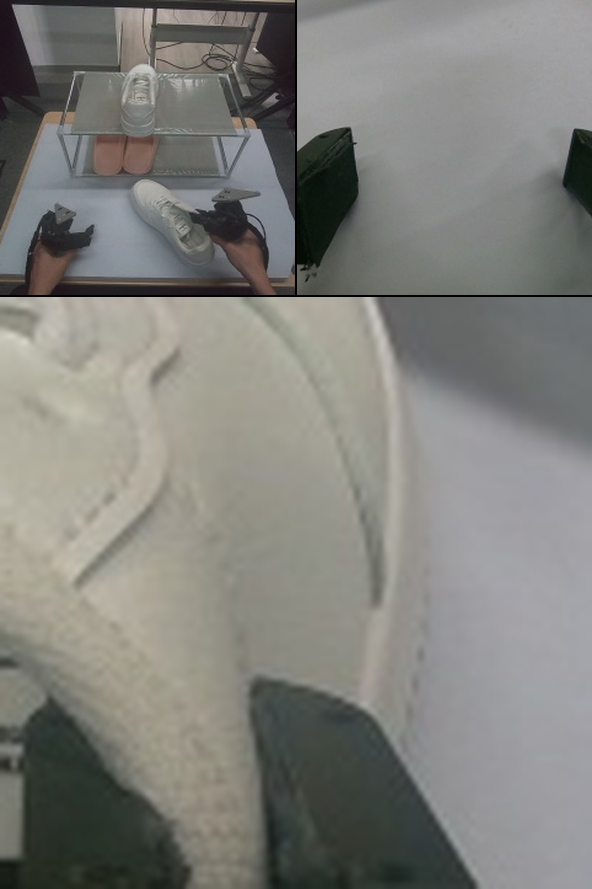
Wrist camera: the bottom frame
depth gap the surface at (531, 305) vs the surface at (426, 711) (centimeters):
5.0
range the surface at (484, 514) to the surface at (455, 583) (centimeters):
1.6
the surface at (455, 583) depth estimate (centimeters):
22.3
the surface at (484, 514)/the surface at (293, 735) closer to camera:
surface at (293, 735)
